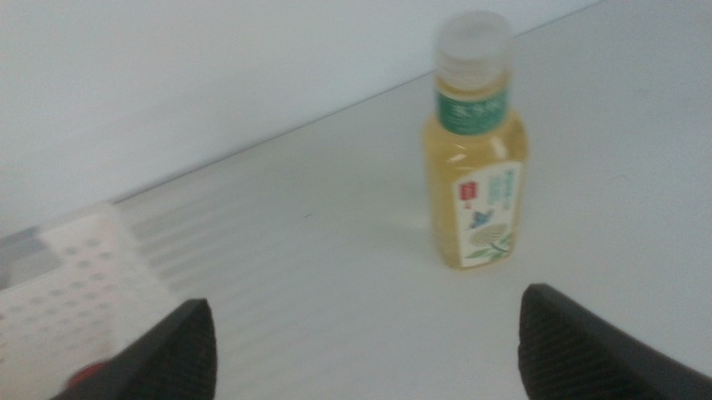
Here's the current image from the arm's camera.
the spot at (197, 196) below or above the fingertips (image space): Above.
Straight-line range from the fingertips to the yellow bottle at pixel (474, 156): 20 centimeters.
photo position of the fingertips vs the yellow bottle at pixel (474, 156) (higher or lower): Lower.
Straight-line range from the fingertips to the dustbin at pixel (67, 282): 33 centimeters.
